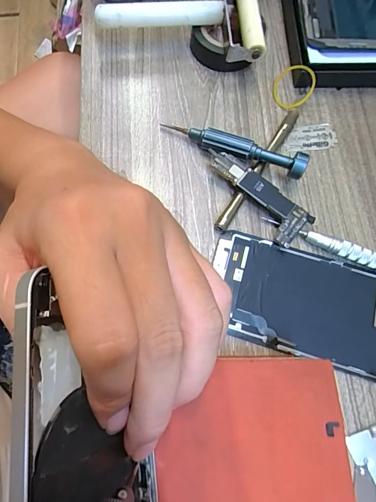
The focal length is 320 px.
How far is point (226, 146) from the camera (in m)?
0.224
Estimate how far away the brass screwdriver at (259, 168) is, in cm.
23.2
